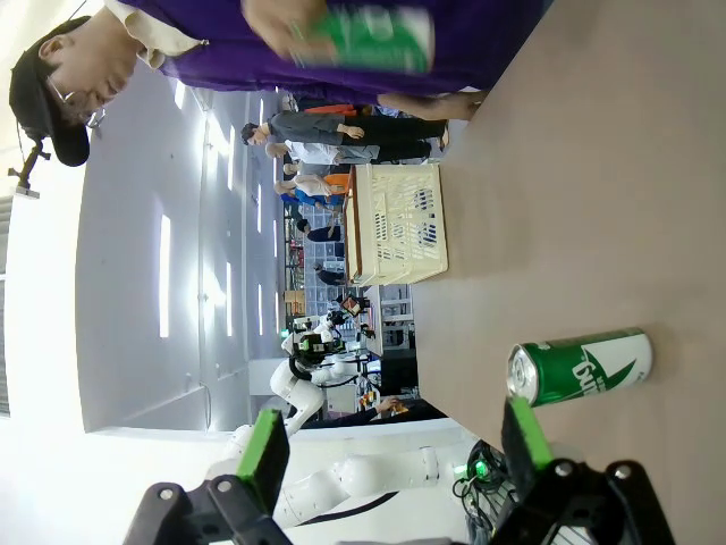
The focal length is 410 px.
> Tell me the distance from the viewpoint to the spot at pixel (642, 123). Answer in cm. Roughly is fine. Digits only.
28
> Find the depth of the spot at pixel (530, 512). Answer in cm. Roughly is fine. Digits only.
8
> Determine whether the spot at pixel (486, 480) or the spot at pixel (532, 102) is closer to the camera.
spot at pixel (532, 102)
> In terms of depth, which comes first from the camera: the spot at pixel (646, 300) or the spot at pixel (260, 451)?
spot at pixel (260, 451)
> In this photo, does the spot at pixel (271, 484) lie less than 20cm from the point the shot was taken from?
Yes
